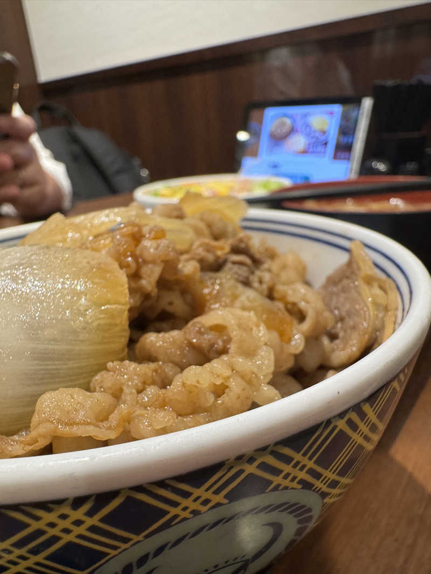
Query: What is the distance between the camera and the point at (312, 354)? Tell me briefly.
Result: Maybe 51.7 cm.
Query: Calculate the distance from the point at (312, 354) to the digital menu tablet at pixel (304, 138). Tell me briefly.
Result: Approximately 75.9 cm.
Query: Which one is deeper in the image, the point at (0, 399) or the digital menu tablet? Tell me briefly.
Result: Looks like the digital menu tablet.
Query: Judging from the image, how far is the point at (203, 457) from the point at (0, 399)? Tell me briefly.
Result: About 14.3 cm, straight-line.
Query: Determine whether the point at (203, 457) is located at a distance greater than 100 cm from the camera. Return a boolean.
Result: False
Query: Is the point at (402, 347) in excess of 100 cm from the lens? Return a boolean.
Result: False
